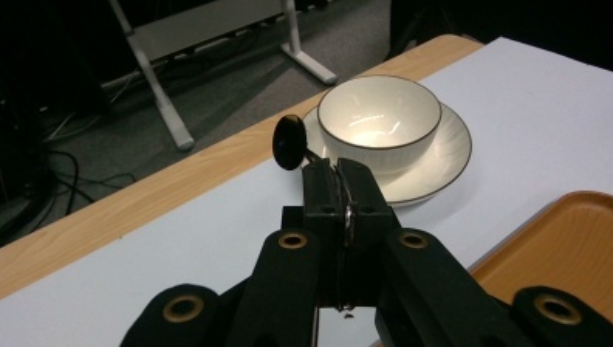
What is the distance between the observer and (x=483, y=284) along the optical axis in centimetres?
26.3

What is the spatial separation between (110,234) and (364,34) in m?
1.912

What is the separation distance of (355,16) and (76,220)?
2.146 m

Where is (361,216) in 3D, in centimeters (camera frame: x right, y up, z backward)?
(1.3, -1.0, -8.1)

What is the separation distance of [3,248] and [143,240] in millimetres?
186

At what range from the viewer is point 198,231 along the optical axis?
33.6cm

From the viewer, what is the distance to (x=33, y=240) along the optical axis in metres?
0.378

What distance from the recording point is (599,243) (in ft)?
0.900

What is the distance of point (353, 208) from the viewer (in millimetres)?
84

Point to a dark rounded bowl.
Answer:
(290, 143)

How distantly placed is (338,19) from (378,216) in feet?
7.625

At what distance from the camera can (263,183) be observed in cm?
37.1

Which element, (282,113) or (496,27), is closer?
(282,113)

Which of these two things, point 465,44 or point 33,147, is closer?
point 465,44

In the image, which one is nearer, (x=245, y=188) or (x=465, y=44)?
(x=245, y=188)

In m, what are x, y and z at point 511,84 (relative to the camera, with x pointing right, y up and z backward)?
(0.269, 0.117, -0.442)

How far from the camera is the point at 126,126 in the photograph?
1.629 metres

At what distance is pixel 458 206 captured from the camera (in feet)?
1.049
